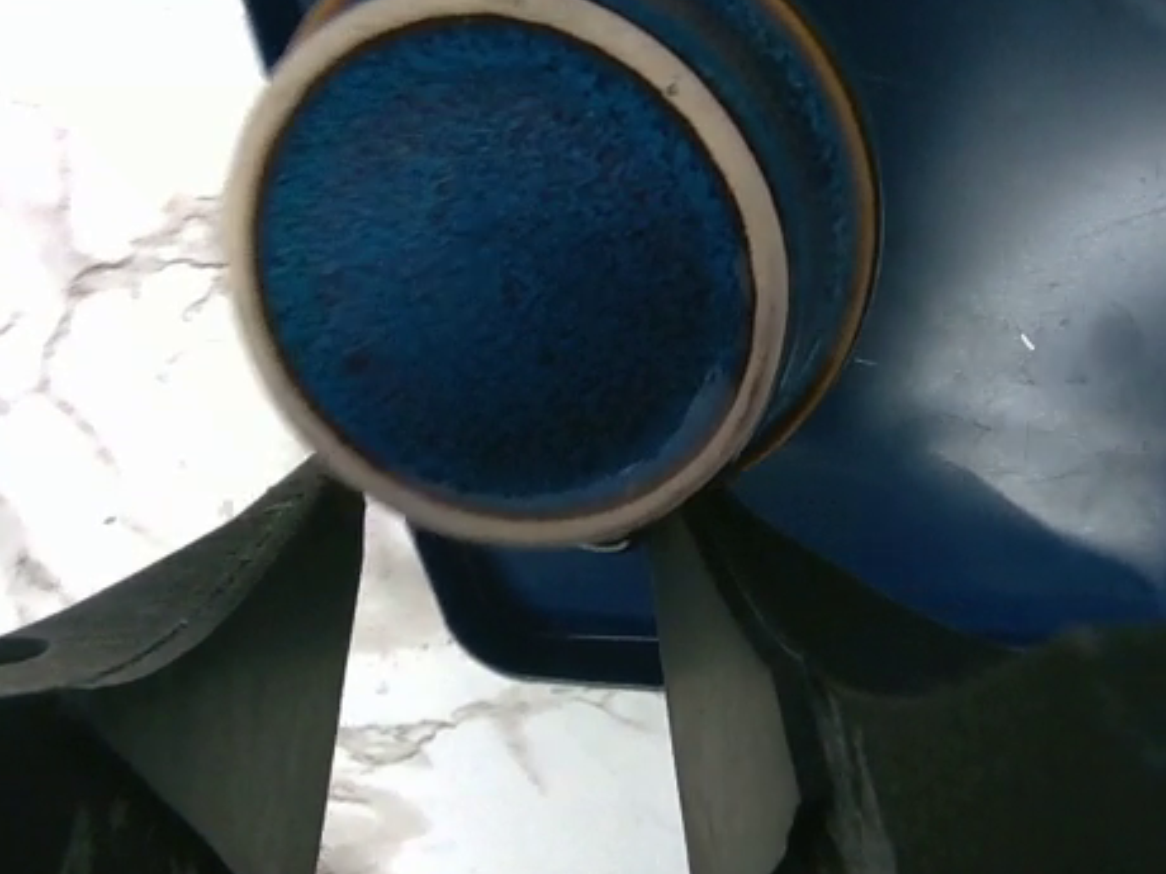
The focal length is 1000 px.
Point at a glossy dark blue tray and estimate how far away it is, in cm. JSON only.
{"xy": [1086, 416], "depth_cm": 15.1}
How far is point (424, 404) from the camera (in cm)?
9.5
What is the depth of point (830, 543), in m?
0.173
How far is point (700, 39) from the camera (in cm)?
8.5
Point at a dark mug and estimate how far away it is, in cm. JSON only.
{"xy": [551, 214], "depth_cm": 8.7}
